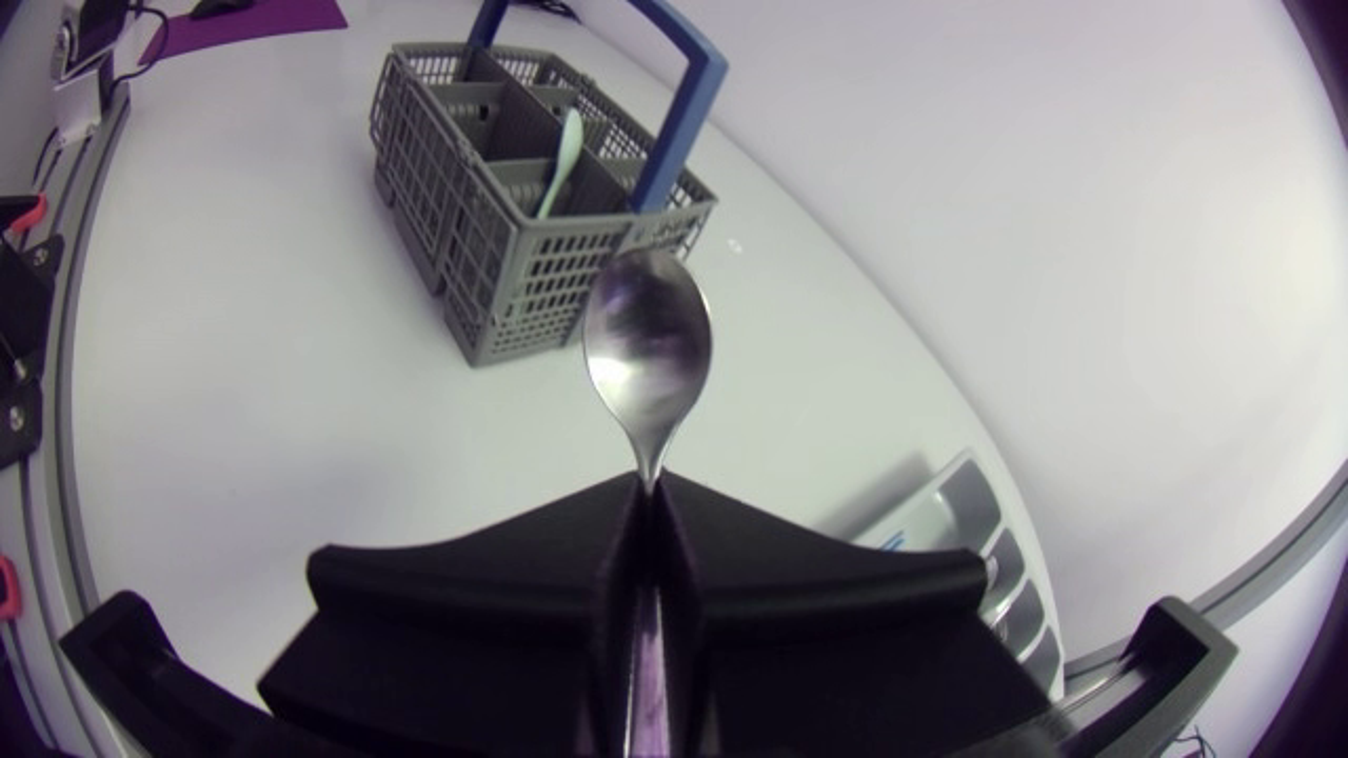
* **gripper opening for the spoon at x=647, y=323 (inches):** 1.0
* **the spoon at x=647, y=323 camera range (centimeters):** 10.0
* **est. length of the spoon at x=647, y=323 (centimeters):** 5.1
